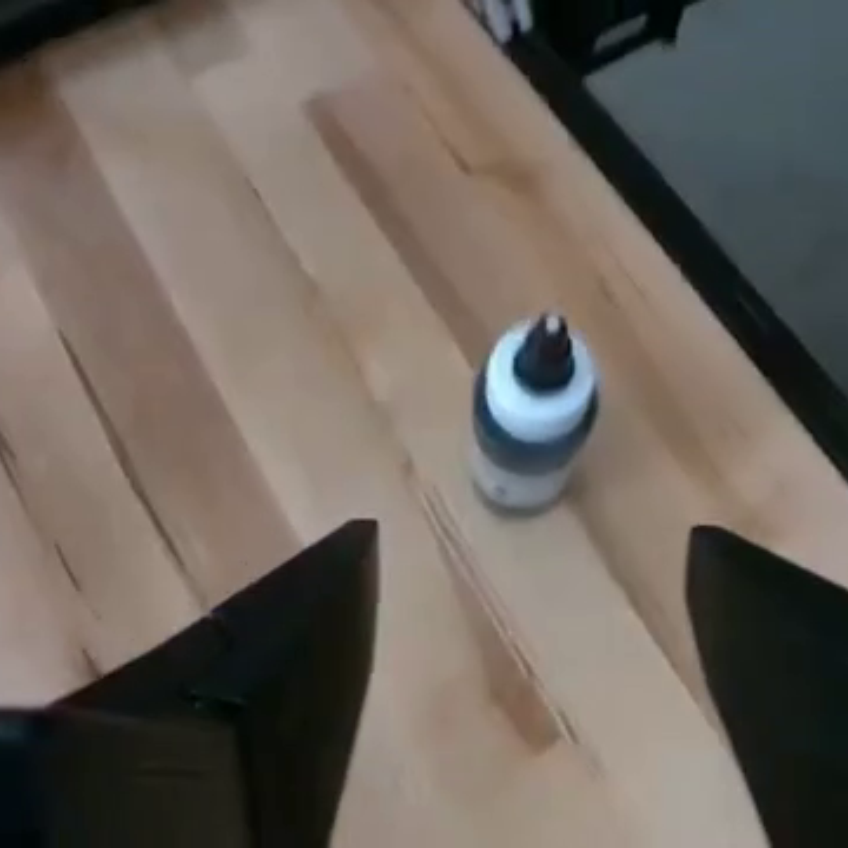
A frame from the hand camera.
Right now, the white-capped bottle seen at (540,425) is 86 mm from the gripper tips.
